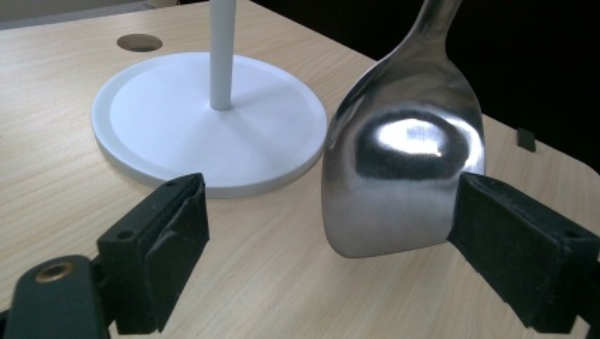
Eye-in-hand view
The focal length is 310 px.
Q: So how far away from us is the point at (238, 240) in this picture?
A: 0.208m
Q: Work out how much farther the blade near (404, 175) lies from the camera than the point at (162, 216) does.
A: 0.071m
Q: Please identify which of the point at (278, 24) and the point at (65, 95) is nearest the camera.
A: the point at (65, 95)
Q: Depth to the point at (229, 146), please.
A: 0.257m
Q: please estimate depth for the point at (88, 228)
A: 0.195m
